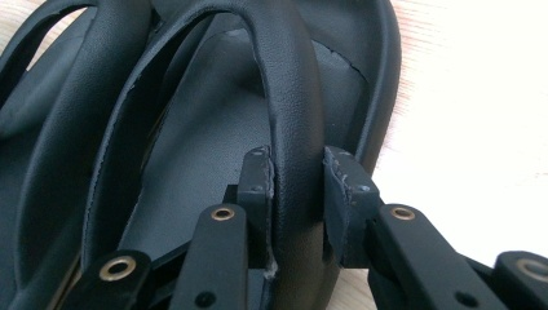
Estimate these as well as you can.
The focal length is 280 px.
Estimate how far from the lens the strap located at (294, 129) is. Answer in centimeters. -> Estimated at 8.6 cm.
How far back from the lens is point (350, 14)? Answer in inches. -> About 5.7 in.
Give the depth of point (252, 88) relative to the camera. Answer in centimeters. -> Looks like 16.2 cm.
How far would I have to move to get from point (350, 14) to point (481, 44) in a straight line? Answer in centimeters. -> Straight line: 6.9 cm.
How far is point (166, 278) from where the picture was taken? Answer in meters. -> 0.063 m from the camera.
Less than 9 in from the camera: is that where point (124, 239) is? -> yes
